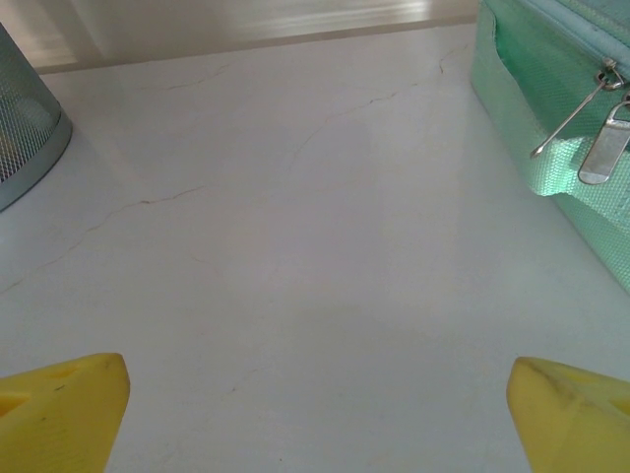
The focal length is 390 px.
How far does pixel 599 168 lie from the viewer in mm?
151

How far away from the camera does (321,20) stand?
40.2 centimetres

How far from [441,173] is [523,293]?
0.293 ft

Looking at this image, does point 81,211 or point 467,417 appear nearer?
point 467,417

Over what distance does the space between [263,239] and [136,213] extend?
106 millimetres

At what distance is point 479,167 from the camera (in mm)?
234

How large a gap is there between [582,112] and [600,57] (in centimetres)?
2.0

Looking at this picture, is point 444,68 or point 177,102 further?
point 177,102

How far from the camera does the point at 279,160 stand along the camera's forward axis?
0.278 m

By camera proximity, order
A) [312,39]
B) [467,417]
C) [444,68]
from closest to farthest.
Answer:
[467,417] < [444,68] < [312,39]

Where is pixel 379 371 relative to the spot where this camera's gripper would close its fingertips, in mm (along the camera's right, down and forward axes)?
(27, 25, 73)

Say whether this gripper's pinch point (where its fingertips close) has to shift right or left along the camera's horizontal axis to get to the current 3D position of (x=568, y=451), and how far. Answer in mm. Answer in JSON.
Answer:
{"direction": "right", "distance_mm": 48}

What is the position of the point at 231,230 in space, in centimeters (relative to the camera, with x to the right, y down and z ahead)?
(-5.1, -0.4, 24.2)

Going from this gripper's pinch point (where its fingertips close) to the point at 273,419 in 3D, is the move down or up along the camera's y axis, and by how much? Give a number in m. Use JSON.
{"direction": "down", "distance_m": 0.044}

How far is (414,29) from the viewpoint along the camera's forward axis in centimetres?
39.0

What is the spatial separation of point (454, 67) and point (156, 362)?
0.302m

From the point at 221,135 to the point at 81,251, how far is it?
0.447 ft

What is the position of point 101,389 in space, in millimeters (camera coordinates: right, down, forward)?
(-47, 34, 85)

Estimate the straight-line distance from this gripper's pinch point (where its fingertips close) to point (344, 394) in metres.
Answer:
0.078

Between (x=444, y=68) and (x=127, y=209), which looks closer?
(x=127, y=209)

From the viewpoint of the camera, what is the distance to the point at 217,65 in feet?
1.340

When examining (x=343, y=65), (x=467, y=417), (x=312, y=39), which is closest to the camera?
(x=467, y=417)

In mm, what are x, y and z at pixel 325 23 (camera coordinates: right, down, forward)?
(13, -224, 404)

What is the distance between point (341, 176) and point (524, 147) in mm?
108

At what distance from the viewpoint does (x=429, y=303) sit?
183mm

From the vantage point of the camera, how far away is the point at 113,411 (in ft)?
0.293

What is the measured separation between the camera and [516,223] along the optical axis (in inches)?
7.94
